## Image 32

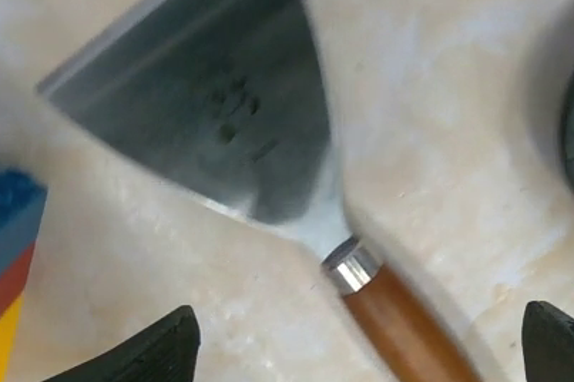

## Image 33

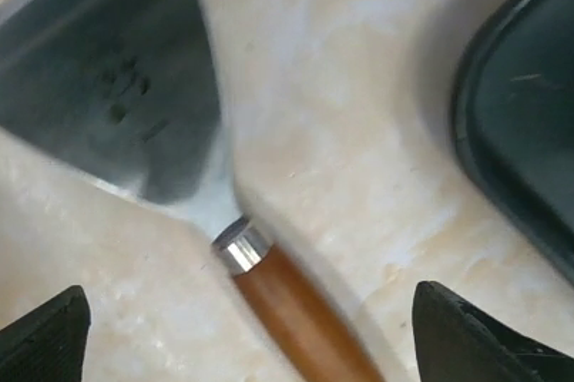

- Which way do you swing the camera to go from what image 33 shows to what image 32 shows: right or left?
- Left
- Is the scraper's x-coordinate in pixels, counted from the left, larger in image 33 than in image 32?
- No
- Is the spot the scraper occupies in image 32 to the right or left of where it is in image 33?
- Right
